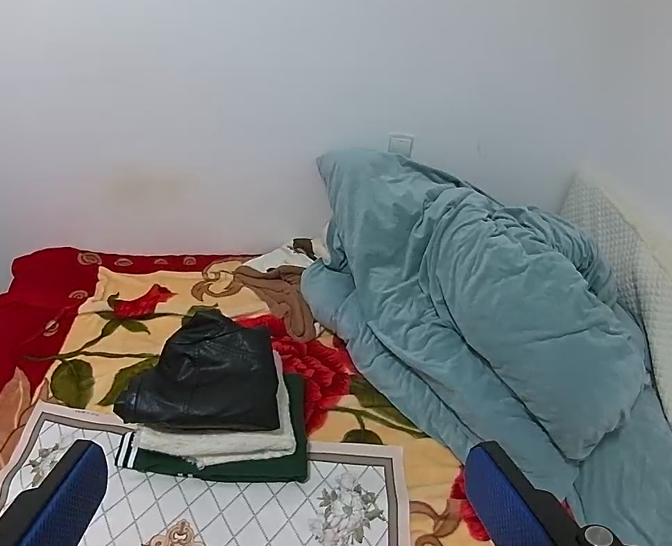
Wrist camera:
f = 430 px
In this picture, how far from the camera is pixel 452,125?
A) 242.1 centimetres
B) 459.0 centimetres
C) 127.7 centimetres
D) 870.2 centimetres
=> C)
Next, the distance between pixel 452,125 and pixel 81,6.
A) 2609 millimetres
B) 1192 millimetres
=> B)
